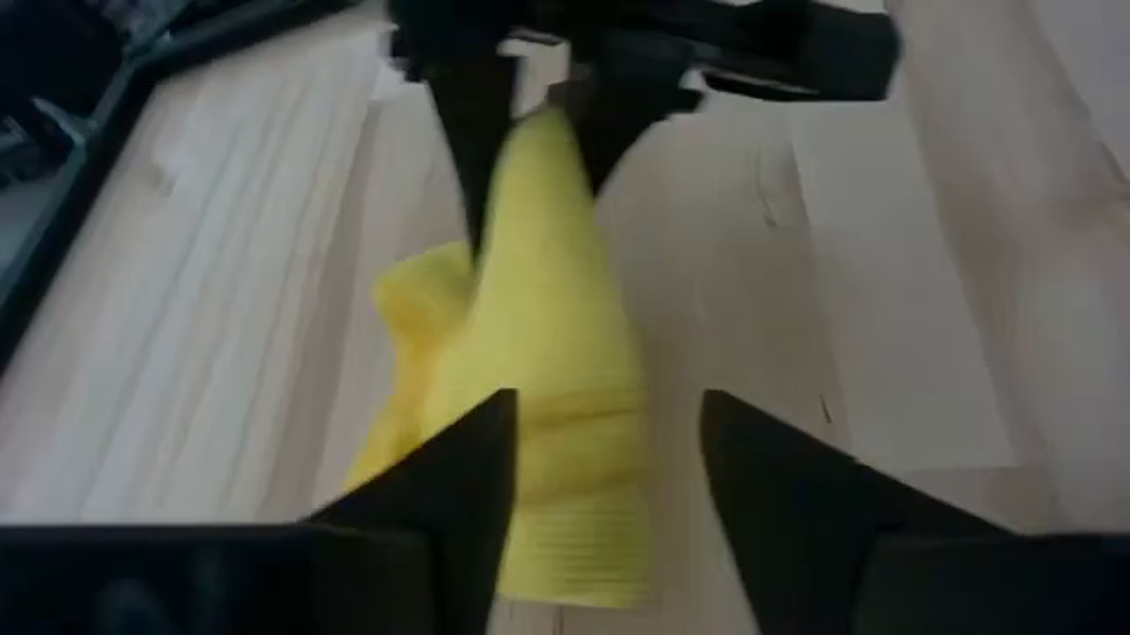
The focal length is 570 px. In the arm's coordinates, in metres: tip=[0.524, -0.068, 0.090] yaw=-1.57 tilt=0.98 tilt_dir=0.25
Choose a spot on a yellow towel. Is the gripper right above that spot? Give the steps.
Yellow towel: at (539, 300)
Where the gripper would land: (696, 525)
Offset right in the image ≈ -0.020 m
Offset up in the image ≈ 0.037 m
Image right, in the arm's axes = (cos(yaw), sin(yaw)) = (cos(-1.57), sin(-1.57)) = (0.001, -1.000)
Image up, in the arm's axes = (-sin(yaw), cos(yaw)) = (1.000, 0.001)
Move = offset right · image right + offset up · image up = -0.020 · (0.001, -1.000) + 0.037 · (1.000, 0.001) = (0.037, 0.020) m
New position = tip + move = (0.524, -0.068) + (0.037, 0.020) = (0.561, -0.048) m
Distance to move = √(0.037² + 0.020²) = 0.042 m
Lined up (within 0.02 m)? 0.042 ≥ 0.02, so no
